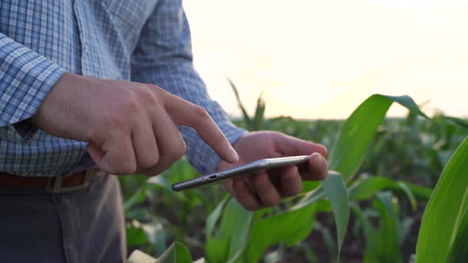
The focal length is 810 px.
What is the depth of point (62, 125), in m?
0.679
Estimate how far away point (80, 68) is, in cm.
88.5
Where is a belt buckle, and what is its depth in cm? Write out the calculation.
Pixel: (58, 184)
Edge pixels: (45, 188), (89, 181)
Size in the image = sqrt((89 - 45)^2 + (188 - 181)^2) = 45 px
Physical size: about 4.8 cm
Depth = focal length * physical size / size in the image = 810 * 4.8 / 45 = 86.4 cm
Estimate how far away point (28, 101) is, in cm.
69.5
